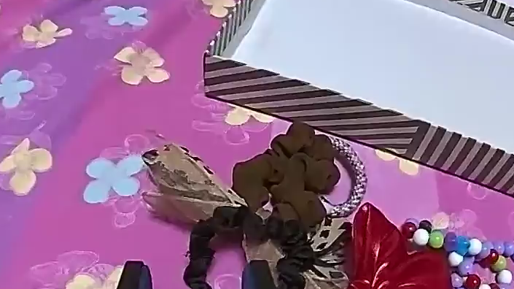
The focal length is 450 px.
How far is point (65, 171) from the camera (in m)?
0.27
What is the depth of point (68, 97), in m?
0.32
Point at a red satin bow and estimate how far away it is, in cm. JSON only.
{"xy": [399, 287], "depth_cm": 20.5}
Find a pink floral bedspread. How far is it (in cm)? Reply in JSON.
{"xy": [17, 49], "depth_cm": 35.0}
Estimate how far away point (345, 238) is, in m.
0.23
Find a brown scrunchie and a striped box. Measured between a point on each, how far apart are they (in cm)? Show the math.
Brown scrunchie: pixel (297, 171), depth: about 24.5 cm
Striped box: pixel (236, 82), depth: about 29.4 cm
Gap across the image: about 6.5 cm
Depth gap = 29.4 - 24.5 = 4.9 cm
Total distance = sqrt(gap across the image^2 + depth gap^2) = sqrt(6.5^2 + 4.9^2) = 8.1 cm
